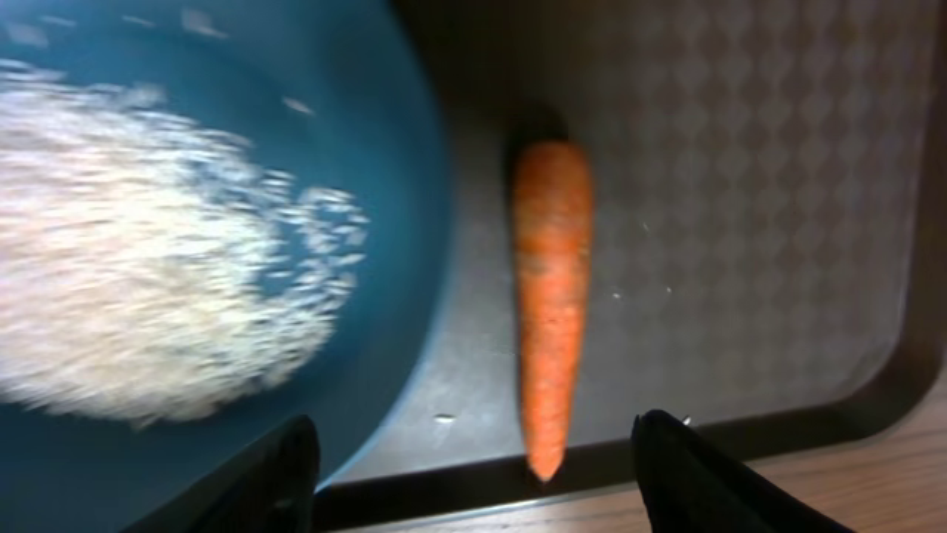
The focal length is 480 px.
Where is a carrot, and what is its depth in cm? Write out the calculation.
Location: (551, 296)
Edges: (518, 311), (585, 311)
Apparent size = 585 − 518 = 67 px
Physical size ≈ 2.4 cm
Distance from the camera = focal length × physical size / apparent size = 480 × 2.4 / 67 = 17.2 cm
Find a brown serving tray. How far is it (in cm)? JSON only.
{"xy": [740, 222], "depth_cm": 19.9}
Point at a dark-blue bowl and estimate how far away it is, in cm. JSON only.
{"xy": [400, 222], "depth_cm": 16.1}
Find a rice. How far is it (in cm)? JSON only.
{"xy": [133, 282], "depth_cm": 16.7}
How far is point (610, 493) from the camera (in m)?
0.21
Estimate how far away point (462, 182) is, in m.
0.18
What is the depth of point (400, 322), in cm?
15.8
